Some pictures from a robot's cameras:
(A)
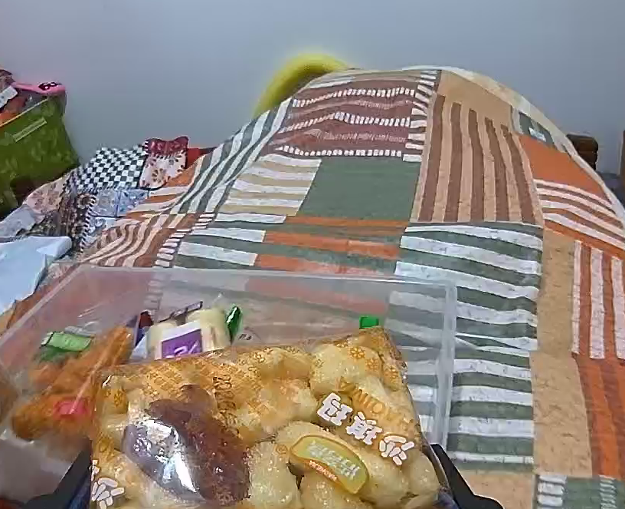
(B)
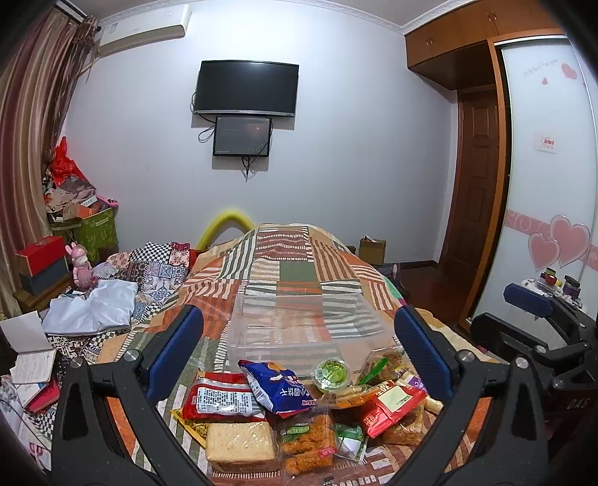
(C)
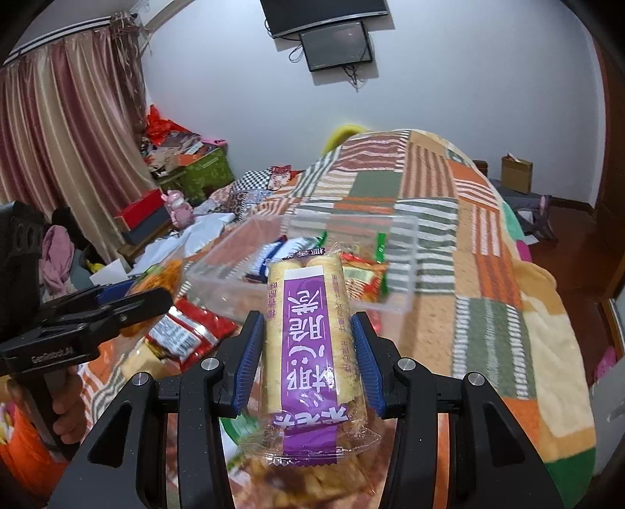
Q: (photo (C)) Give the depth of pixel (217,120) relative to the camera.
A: 62.7 in
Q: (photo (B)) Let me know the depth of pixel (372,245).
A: 65.0 in
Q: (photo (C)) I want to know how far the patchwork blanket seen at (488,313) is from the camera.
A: 8.1 in
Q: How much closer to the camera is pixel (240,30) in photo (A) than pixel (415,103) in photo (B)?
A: 9.2 in
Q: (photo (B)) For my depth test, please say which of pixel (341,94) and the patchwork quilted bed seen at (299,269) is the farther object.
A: Pixel (341,94)
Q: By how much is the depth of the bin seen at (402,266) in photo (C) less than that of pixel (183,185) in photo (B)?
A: 46.6 in
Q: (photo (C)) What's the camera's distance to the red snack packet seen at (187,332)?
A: 10.0 in
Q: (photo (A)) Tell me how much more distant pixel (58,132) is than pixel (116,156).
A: 22.9 in
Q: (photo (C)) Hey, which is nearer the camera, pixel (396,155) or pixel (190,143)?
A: Pixel (396,155)
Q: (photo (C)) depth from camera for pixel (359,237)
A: 12.5 in
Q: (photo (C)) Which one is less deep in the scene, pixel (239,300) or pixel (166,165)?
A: Pixel (239,300)
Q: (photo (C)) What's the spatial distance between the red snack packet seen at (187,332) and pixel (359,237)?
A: 9.9 in
